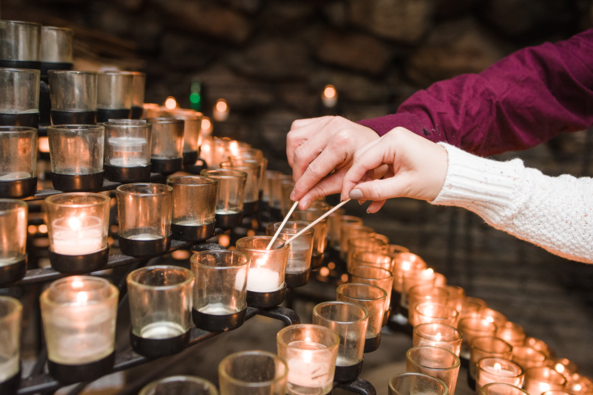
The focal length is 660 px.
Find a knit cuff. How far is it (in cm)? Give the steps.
Pixel: (481, 185)
Opposite edges: (446, 173), (521, 199)
Size in the image = √((521 - 446)² + (199 - 173)²) = 79 px
Actual size ≈ 7.1 cm
Distance = focal length × actual size / size in the image = 660 × 7.1 / 79 = 59.3 cm
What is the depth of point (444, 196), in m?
0.588
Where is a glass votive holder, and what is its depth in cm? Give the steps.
Pixel: (79, 327)
Opposite edges: (77, 382), (81, 276)
Size in the image = √((81 - 77)² + (382 - 276)²) = 106 px
Actual size ≈ 7.5 cm
Distance = focal length × actual size / size in the image = 660 × 7.5 / 106 = 46.7 cm
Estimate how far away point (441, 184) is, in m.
0.582
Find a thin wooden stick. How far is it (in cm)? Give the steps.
Pixel: (314, 222)
Opposite edges: (278, 247), (349, 198)
Size in the image = √((349 - 278)² + (247 - 198)²) = 86 px
Actual size ≈ 8.2 cm
Distance = focal length × actual size / size in the image = 660 × 8.2 / 86 = 62.9 cm
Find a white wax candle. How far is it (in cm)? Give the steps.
Pixel: (77, 235)
Opposite edges: (51, 237), (102, 233)
Size in the image = √((102 - 51)² + (237 - 233)²) = 51 px
Actual size ≈ 4.1 cm
Distance = focal length × actual size / size in the image = 660 × 4.1 / 51 = 53.1 cm
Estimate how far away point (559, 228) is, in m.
0.622
